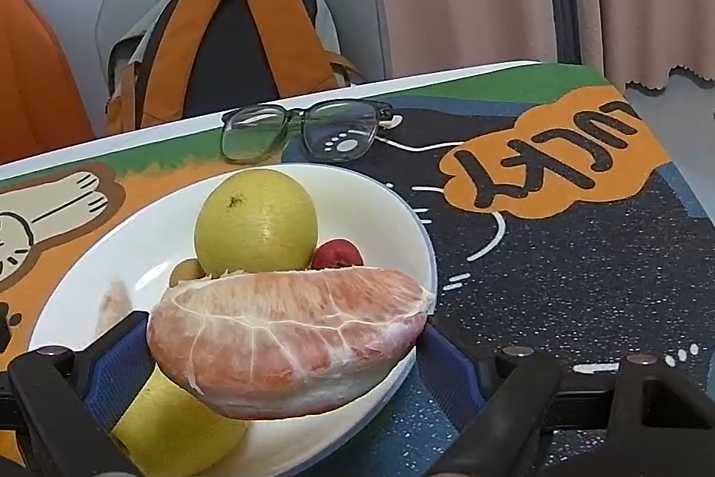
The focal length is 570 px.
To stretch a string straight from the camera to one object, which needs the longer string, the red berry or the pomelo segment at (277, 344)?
the red berry
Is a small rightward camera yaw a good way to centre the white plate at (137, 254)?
no
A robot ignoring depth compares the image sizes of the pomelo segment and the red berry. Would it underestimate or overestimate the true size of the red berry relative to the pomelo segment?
underestimate
